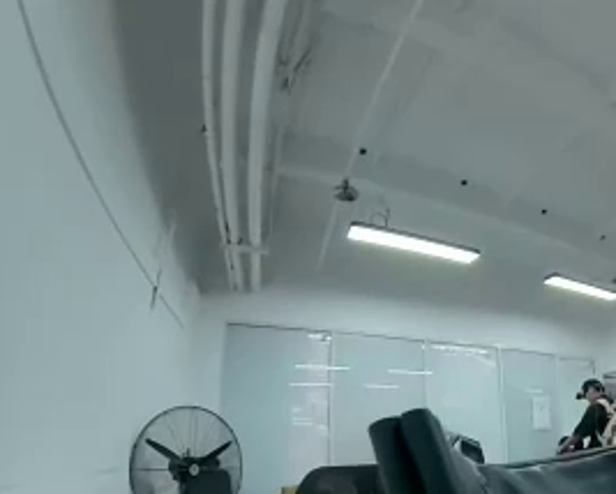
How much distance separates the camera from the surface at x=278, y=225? 452.3 cm
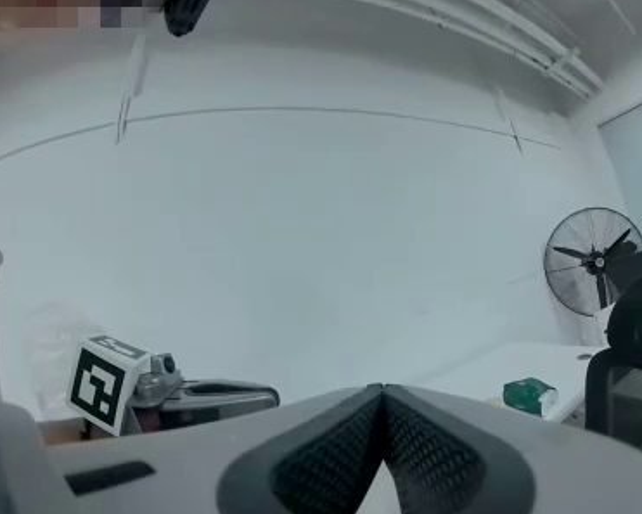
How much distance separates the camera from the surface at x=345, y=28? 153.5 cm
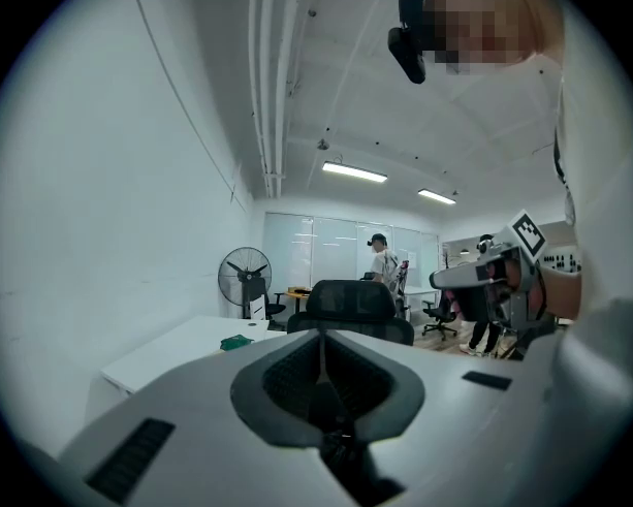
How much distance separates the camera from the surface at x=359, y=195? 398.6 cm
